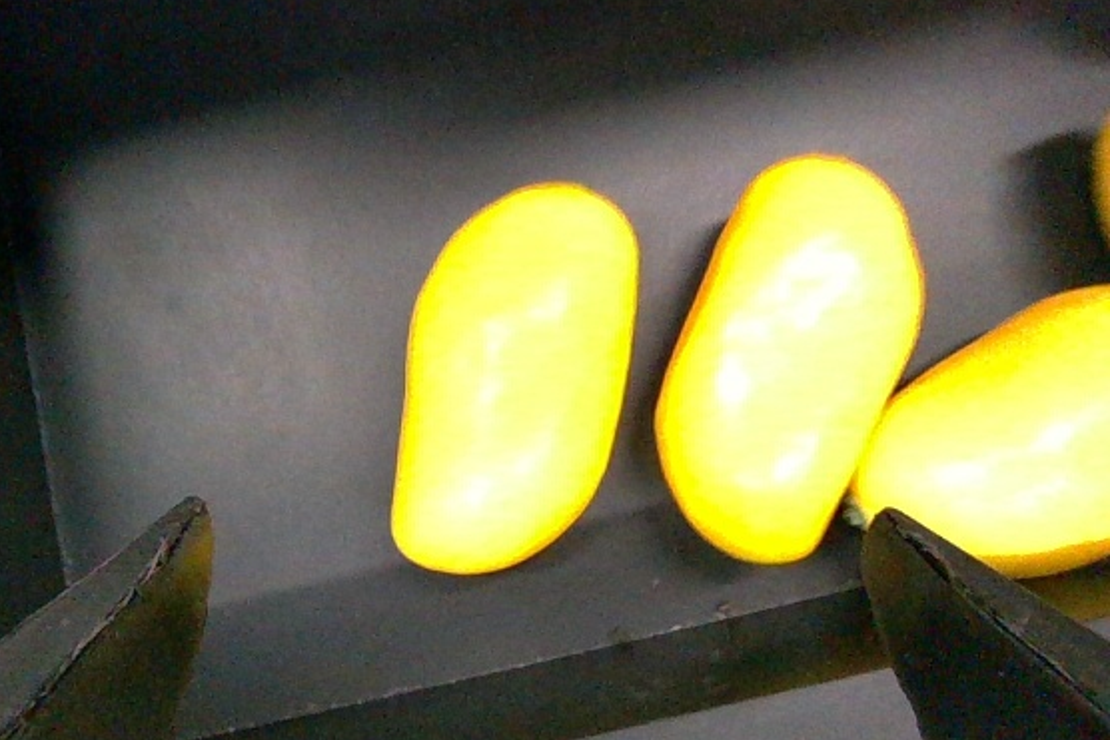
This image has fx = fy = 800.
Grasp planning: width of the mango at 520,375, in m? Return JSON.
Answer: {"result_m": 0.054}
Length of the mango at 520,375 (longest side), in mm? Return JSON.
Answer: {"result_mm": 94}
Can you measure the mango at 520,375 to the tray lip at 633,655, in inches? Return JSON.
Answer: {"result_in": 3.0}
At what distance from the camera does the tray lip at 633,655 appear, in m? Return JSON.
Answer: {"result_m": 0.197}
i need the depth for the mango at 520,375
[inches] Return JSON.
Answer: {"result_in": 7.1}
